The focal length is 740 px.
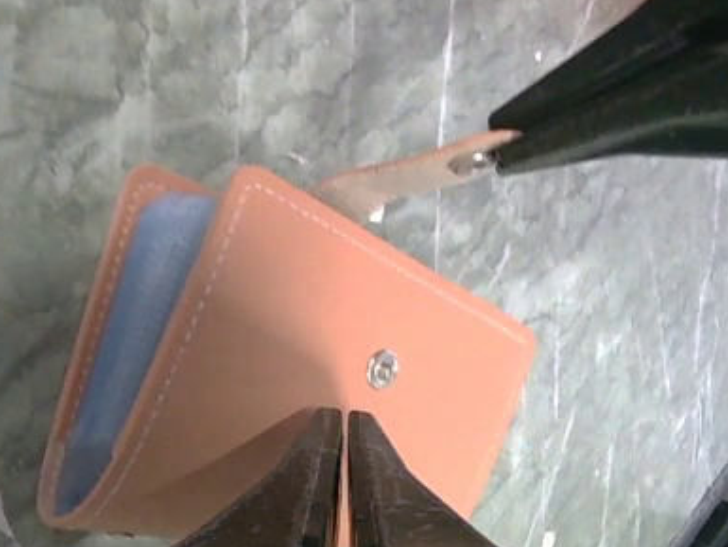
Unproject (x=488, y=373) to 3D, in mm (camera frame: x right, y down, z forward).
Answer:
(31, 25, 182)

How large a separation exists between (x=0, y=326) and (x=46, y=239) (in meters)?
0.019

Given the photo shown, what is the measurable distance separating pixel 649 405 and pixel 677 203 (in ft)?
0.316

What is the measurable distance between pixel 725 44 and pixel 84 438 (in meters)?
0.133

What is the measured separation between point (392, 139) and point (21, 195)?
0.343ft

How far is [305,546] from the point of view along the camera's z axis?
7.9 centimetres

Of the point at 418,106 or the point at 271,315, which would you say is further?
the point at 418,106

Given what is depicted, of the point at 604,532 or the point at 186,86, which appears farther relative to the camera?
the point at 604,532

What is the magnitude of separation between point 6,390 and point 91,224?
36mm

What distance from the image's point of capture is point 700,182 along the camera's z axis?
37.4 centimetres

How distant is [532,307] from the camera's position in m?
0.267

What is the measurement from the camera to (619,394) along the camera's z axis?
32.1 centimetres

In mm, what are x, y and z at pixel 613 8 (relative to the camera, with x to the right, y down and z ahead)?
(98, -103, 300)

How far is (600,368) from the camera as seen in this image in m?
0.307

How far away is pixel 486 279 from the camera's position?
0.807ft

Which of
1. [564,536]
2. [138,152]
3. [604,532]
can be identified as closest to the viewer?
[138,152]

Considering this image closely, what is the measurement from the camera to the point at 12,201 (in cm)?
13.7

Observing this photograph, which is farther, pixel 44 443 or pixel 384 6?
pixel 384 6

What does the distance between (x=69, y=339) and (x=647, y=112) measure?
0.117 meters

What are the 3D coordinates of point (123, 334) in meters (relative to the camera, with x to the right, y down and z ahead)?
(-0.045, 0.011, 0.138)

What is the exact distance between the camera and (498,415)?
0.186 meters

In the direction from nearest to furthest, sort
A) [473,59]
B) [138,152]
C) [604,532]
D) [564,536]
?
[138,152] < [473,59] < [564,536] < [604,532]

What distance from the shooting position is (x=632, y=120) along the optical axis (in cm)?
13.7
